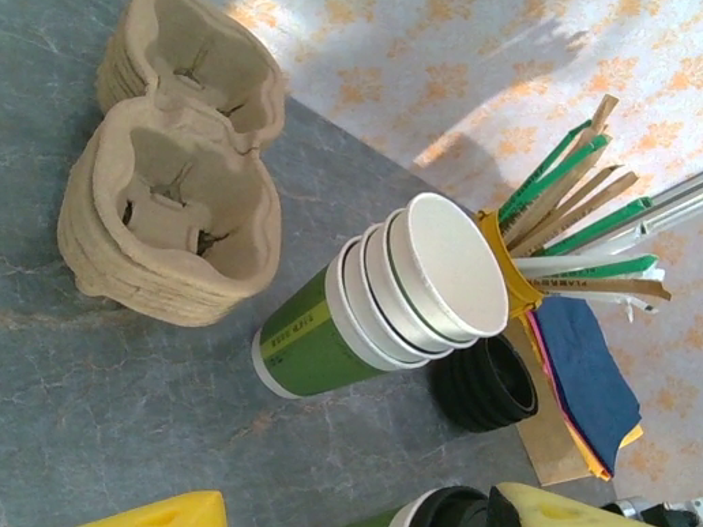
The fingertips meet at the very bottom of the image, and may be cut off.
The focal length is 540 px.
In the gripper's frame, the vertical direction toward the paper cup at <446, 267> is down.
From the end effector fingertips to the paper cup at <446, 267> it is 8.4 inches.
